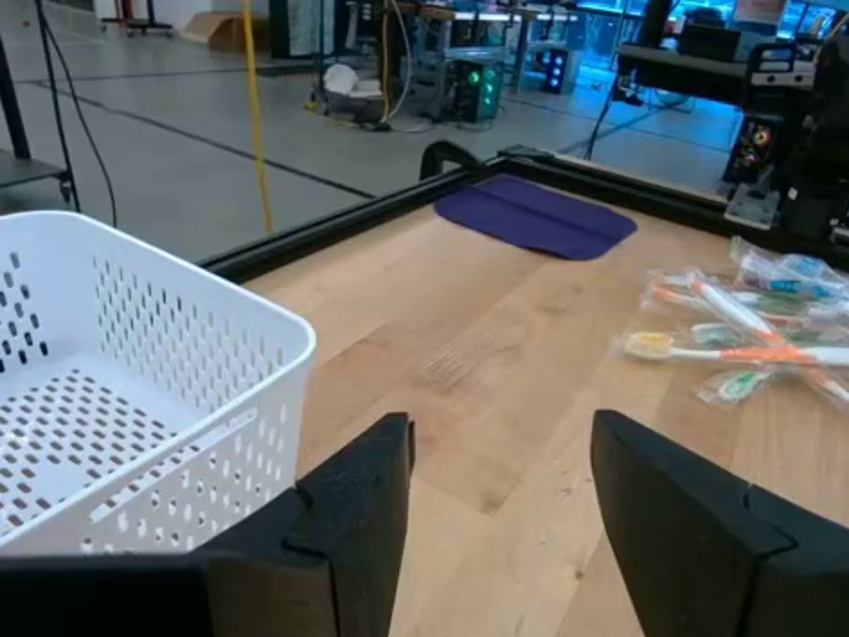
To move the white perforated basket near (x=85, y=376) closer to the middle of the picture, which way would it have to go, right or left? right
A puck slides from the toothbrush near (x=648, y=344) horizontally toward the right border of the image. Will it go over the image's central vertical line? no
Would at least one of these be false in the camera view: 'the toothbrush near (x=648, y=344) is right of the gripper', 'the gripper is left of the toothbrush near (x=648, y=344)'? no
